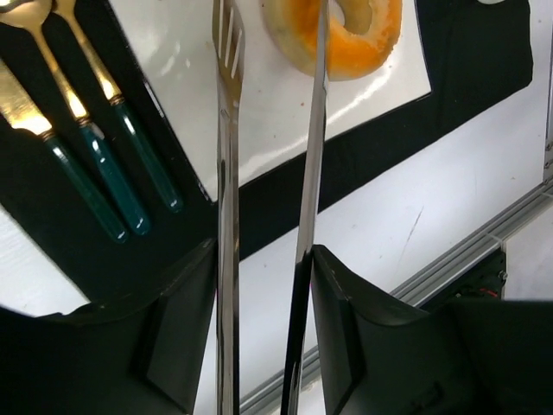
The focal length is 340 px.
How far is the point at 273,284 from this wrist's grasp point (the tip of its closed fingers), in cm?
18.7

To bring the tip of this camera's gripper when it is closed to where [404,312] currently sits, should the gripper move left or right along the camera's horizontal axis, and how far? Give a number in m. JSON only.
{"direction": "right", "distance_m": 0.034}

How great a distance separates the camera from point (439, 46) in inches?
11.73

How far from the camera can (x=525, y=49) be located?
0.340 m

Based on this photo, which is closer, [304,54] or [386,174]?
[304,54]

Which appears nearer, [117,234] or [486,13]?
[117,234]

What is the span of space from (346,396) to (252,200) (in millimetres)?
208

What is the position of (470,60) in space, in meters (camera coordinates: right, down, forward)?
(0.184, -0.142, 0.318)

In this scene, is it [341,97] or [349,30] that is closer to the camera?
[349,30]

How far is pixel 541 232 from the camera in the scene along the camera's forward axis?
1.605ft

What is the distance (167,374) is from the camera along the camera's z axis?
0.083 m

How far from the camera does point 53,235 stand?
0.729 feet

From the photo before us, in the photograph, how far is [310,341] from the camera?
0.379 meters

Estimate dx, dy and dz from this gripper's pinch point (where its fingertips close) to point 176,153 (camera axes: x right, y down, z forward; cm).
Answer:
(-6.2, -5.6, 8.2)

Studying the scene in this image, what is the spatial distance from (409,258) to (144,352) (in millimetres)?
384

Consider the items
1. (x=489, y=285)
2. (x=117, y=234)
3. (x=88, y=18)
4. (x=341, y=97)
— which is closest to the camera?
(x=88, y=18)

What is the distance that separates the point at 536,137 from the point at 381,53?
12.64 inches

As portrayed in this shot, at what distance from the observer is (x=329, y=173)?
0.296 m

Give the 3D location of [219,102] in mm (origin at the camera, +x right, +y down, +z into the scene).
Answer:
(-38, -72, 227)

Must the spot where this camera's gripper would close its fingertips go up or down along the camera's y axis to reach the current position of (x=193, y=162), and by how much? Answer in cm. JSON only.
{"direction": "up", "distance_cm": 5.0}

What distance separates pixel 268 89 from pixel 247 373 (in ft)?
0.936

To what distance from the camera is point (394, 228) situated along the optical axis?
372mm

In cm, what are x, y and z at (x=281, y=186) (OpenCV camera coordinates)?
(0.4, -2.0, 28.1)

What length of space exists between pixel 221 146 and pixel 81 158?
8.8 cm

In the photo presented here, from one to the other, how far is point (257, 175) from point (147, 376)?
197 millimetres

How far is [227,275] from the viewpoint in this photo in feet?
0.491

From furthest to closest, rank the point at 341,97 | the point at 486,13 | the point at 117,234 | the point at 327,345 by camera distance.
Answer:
1. the point at 486,13
2. the point at 341,97
3. the point at 117,234
4. the point at 327,345
